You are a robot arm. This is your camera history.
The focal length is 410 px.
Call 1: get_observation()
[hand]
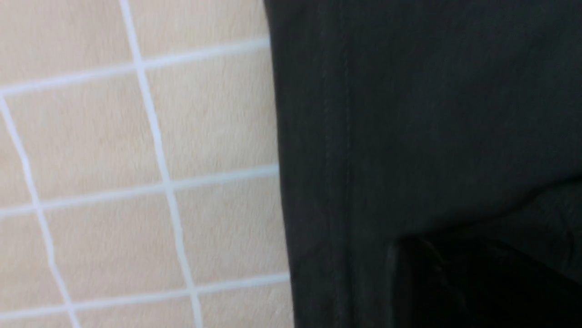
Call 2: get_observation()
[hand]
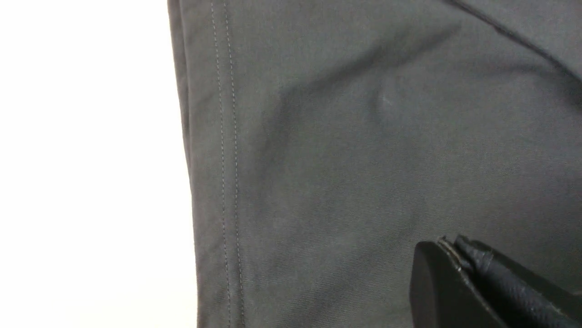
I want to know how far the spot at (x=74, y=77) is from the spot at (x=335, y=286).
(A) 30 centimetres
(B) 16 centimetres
B
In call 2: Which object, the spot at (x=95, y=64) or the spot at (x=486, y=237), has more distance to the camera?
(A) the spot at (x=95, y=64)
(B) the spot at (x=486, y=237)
B
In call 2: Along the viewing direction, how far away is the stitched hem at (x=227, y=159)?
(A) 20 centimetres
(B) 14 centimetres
A
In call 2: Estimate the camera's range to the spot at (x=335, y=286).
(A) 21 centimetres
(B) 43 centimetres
A
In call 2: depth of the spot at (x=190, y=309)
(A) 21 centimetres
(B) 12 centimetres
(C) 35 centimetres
A
